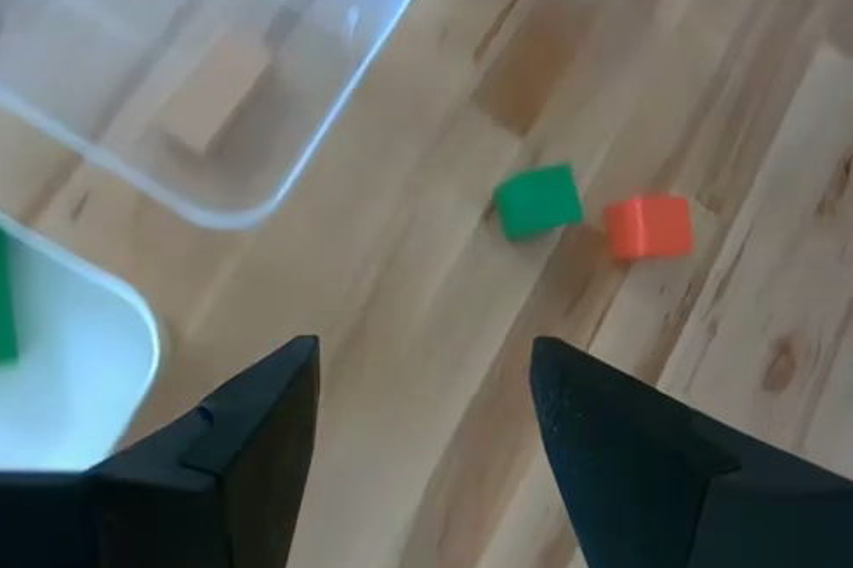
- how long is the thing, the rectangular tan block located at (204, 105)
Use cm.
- Estimated 6 centimetres.
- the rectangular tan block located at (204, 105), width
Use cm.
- That'd be about 3 centimetres.
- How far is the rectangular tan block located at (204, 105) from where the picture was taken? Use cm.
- About 26 centimetres from the camera.
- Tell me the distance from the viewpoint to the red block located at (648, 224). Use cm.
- Roughly 29 centimetres from the viewpoint.
